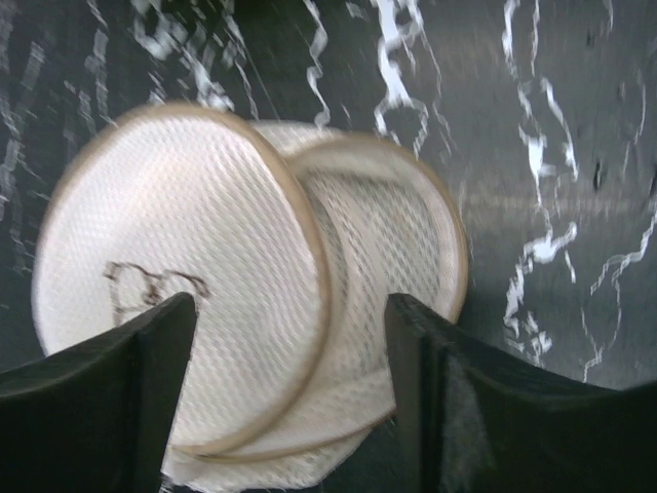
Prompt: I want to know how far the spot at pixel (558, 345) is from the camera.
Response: Estimated at 0.188 m.

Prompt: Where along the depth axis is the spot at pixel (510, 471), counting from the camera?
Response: It's 0.064 m away.

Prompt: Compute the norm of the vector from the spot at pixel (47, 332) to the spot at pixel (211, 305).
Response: Estimated: 0.100 m.

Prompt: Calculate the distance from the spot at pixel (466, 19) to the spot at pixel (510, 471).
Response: Around 0.198 m.

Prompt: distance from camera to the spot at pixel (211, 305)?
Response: The depth is 0.189 m.

